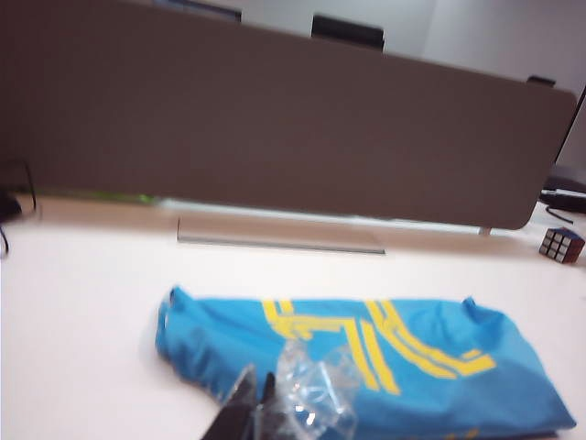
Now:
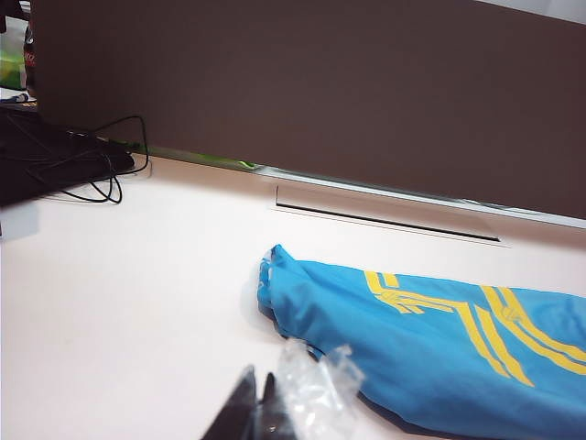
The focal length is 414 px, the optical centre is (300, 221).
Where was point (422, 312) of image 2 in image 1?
[312, 336]
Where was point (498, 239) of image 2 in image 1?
[385, 252]
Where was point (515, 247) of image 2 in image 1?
[399, 258]
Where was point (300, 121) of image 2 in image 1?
[197, 154]
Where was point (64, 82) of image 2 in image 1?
out of view
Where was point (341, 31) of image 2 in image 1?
[228, 71]
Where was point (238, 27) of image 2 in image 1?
[124, 68]
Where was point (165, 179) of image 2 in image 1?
[57, 223]
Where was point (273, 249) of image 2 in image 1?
[172, 292]
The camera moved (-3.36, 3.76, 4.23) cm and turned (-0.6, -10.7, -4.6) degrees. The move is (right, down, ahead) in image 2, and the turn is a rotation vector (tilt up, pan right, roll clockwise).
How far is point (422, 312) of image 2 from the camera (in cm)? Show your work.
Same point in image 1: (312, 336)
Lens distortion: small
Corrected for the turn = (312, 336) rotated by (0.6, 10.7, 4.6) degrees = (381, 337)
Shift in x = 381 - 422 = -41 px
Pixels from centre = 381 - 300 = 81 px
Depth = (focal length * move right - pixels from centre * move ahead) / shift = (414 * (-3.36) - 81 * 4.23) / (-41) = (-1391.04 - 342.63) / (-41) = -1733.67 / (-41) = 42.3 cm
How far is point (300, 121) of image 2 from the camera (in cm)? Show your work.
Same point in image 1: (197, 154)
Lens distortion: small
Corrected for the turn = (197, 154) rotated by (0.6, 10.7, 4.6) degrees = (282, 147)
Shift in y = 147 - 121 = 26 px
Pixels from centre = 147 - 221 = -74 px
Depth = (focal length * move down - pixels from centre * move ahead) / shift = (414 * 3.76 - (-74) * 4.23) / 26 = (1556.64 - (-313.02)) / 26 = 1869.66 / 26 = 71.9 cm
